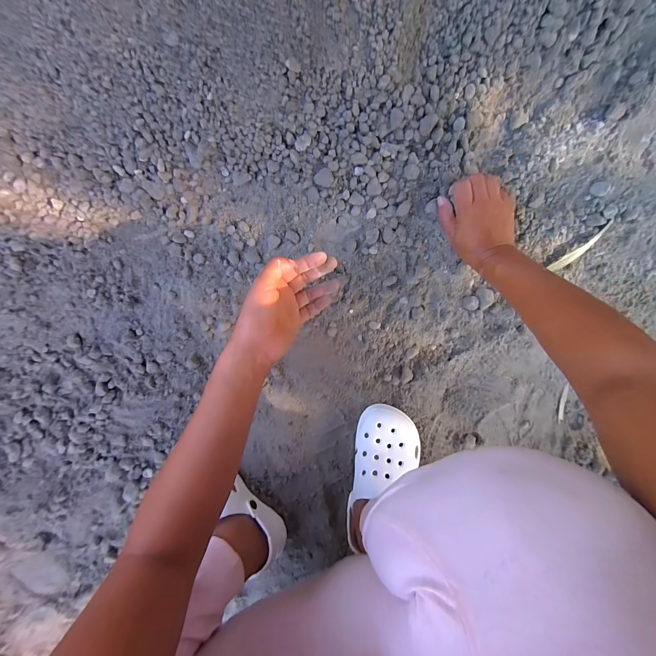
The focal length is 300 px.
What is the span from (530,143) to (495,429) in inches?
17.82

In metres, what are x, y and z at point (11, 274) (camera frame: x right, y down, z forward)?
(-0.510, -0.086, 0.479)

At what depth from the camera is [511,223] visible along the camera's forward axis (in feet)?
1.342

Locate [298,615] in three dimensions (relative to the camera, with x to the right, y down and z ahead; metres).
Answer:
(-0.035, 0.338, 0.349)

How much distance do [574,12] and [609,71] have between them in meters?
0.103

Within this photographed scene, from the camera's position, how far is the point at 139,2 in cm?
33.0

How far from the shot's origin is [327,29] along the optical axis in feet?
1.172

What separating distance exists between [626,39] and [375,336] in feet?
1.760

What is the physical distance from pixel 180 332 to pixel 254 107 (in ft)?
1.166

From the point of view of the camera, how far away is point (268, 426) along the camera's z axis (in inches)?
20.11

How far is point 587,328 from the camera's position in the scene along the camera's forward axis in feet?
0.895

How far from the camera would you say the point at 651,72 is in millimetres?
423

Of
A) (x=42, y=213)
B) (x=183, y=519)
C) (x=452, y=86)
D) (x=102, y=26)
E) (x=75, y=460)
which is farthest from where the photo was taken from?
(x=75, y=460)

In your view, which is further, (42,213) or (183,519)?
(42,213)

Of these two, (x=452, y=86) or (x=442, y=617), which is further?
(x=452, y=86)

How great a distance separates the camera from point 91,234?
0.473 meters

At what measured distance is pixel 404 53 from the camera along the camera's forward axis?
384mm

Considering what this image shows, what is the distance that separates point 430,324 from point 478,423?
0.195m

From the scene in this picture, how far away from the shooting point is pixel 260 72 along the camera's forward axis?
372mm

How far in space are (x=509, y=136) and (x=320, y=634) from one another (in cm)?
68.5

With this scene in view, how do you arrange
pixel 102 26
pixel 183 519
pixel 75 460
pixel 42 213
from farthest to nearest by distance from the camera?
pixel 75 460
pixel 42 213
pixel 102 26
pixel 183 519

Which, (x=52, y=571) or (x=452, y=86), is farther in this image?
(x=52, y=571)

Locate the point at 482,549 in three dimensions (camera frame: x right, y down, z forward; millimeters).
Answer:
(76, 109, 147)
